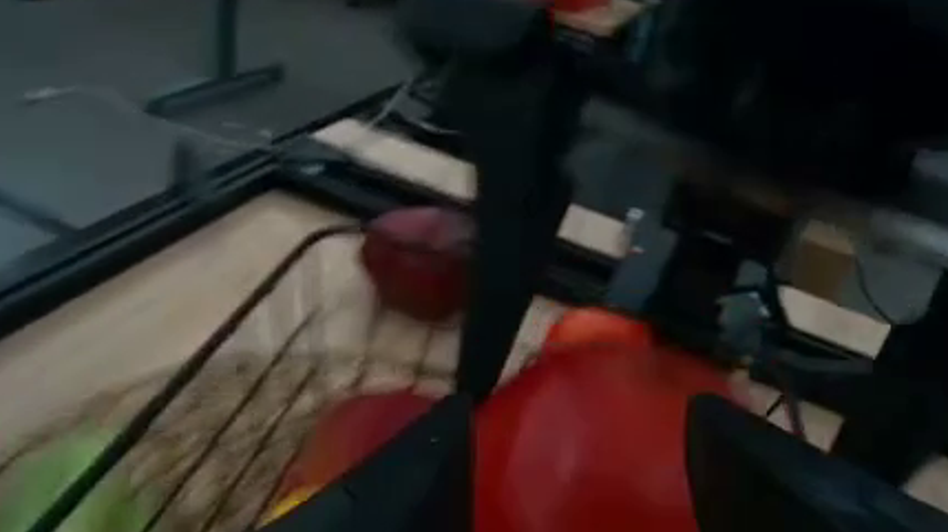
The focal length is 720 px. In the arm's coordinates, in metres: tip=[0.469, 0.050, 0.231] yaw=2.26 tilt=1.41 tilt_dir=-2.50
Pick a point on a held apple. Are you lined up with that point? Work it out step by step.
Held apple: pixel (586, 497)
Spot straight below the gripper: below the image
Error right in the image ≈ 0.011 m
Error up in the image ≈ 0.016 m
Image right, in the arm's axes = (cos(yaw), sin(yaw)) = (cos(2.26), sin(2.26)) = (-0.636, 0.772)
Image up, in the arm's axes = (-sin(yaw), cos(yaw)) = (-0.772, -0.636)
Move = error right × image right + error up × image up = 0.011 × (-0.636, 0.772) + 0.016 × (-0.772, -0.636) = (-0.019, -0.002) m
New position = tip + move = (0.469, 0.050) + (-0.019, -0.002) = (0.450, 0.048) m
Length of the move = √((-0.019)² + (-0.002)²) = 0.019 m
Lined up (within 0.02 m)? 0.019 < 0.02, so yes
